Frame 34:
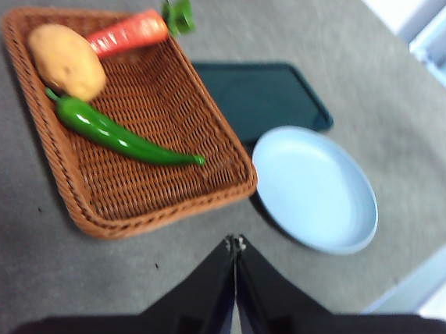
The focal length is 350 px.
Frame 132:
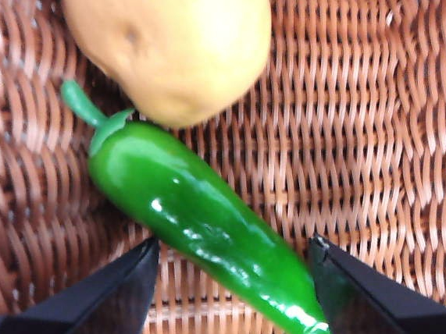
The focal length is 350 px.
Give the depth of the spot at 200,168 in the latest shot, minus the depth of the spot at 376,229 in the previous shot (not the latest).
-0.379m
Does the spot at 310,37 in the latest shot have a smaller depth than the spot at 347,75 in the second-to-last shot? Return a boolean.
True
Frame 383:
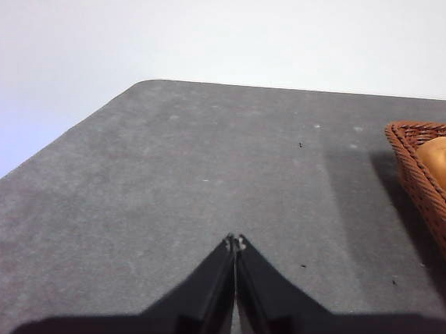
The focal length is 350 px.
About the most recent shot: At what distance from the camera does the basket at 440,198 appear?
0.282m
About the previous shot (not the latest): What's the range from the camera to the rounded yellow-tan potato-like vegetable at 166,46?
0.101m
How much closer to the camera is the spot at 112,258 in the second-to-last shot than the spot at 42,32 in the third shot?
0.611m
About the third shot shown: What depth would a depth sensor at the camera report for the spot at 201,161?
0.444m
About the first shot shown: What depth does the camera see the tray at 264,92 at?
0.577m
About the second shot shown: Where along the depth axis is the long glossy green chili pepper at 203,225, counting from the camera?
0.121m
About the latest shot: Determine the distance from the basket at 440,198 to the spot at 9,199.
0.397m
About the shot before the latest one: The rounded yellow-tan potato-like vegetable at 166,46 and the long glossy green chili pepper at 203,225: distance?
0.058m
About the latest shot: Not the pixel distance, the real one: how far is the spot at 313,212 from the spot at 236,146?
0.167m
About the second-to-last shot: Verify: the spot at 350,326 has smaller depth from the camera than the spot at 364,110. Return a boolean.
True
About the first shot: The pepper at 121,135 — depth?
0.378m
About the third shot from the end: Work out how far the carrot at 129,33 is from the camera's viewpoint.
0.434m
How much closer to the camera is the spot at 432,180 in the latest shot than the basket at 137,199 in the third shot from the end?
0.066m
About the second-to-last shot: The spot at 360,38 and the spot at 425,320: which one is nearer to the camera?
The spot at 425,320
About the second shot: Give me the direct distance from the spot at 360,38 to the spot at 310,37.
0.025m
